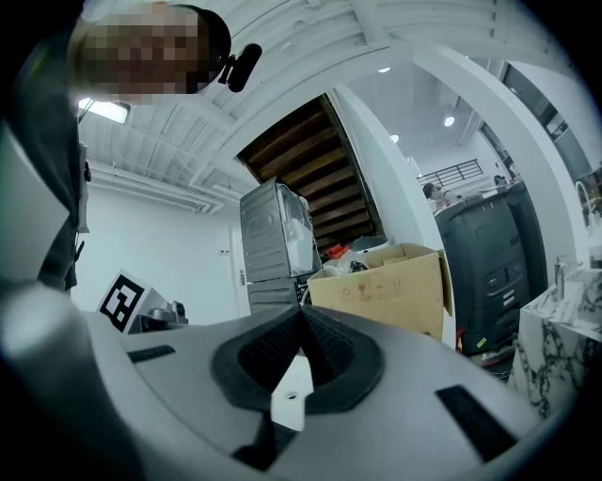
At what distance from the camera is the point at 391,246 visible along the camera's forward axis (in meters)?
0.921

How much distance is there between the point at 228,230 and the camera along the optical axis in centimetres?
284.3

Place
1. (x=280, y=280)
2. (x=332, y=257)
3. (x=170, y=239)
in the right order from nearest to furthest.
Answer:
1. (x=332, y=257)
2. (x=280, y=280)
3. (x=170, y=239)

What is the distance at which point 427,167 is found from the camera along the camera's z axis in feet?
16.664

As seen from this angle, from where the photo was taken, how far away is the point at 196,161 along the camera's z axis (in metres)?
1.659

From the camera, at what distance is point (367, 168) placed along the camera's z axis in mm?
1689

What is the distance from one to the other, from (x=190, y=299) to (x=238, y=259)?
122.6 centimetres

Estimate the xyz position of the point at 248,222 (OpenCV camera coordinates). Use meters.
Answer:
(-0.493, -0.134, 1.258)

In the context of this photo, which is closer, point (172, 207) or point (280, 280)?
point (280, 280)

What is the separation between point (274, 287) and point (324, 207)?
1.585 meters

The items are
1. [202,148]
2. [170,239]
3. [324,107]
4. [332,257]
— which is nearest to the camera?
[332,257]

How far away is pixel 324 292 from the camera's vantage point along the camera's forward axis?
558 millimetres

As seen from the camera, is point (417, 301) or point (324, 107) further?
point (324, 107)

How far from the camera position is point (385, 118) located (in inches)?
143.56

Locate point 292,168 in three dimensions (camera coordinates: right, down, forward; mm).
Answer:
(-143, -952, 1870)

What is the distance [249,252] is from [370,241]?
45.35 inches

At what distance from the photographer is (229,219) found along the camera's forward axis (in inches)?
116.15

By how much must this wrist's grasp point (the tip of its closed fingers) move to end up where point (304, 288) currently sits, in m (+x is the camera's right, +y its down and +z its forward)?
(0.021, 0.328, 0.892)

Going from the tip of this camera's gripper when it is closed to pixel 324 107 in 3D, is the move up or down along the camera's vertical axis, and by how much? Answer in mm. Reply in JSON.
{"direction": "up", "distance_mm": 1456}

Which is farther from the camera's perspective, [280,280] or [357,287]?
[280,280]

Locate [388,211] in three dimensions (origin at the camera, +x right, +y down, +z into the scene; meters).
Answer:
(0.913, -0.265, 1.373)

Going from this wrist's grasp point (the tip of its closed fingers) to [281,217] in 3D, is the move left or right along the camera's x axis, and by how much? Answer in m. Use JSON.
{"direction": "left", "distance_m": 0.154}

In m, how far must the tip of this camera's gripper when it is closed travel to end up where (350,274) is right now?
0.450

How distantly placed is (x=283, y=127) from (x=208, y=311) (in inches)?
119.61

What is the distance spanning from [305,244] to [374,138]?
93.7 cm

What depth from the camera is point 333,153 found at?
1642mm

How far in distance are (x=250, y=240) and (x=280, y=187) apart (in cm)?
54.1
